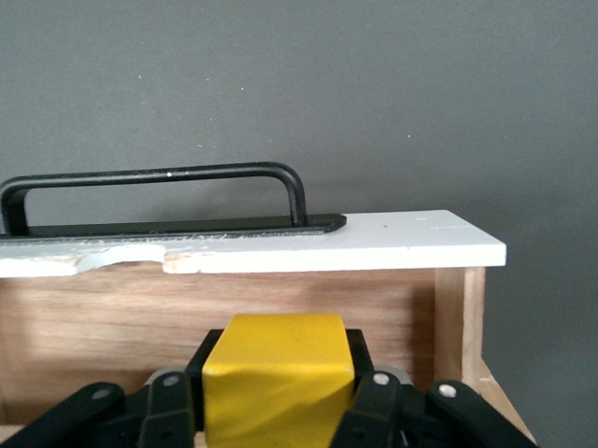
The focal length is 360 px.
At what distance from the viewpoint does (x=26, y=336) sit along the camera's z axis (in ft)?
0.77

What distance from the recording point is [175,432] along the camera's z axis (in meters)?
0.09

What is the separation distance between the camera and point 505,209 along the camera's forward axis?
1.054 ft

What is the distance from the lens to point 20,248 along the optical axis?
17.2 centimetres

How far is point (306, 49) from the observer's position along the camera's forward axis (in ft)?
1.00

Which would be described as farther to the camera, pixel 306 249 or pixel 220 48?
pixel 220 48

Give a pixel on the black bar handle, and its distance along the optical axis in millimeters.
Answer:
(161, 175), 180 millimeters

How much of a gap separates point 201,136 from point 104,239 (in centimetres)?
17.0

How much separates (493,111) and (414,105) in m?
0.07

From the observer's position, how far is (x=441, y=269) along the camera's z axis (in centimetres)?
20.0

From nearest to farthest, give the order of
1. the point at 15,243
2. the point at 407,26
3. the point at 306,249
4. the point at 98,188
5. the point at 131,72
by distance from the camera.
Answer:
the point at 306,249 → the point at 15,243 → the point at 407,26 → the point at 131,72 → the point at 98,188

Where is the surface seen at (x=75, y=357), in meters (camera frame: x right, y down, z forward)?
(-0.149, 0.087, 0.236)

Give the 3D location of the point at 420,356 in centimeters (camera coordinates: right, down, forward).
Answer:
(7.3, 8.1, 22.3)

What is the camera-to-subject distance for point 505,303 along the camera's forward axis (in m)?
0.34

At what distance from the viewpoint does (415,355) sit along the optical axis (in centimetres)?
22.3

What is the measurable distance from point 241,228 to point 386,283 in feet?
0.31

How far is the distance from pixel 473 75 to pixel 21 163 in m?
0.42

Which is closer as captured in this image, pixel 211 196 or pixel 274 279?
pixel 274 279

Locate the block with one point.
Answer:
(278, 392)
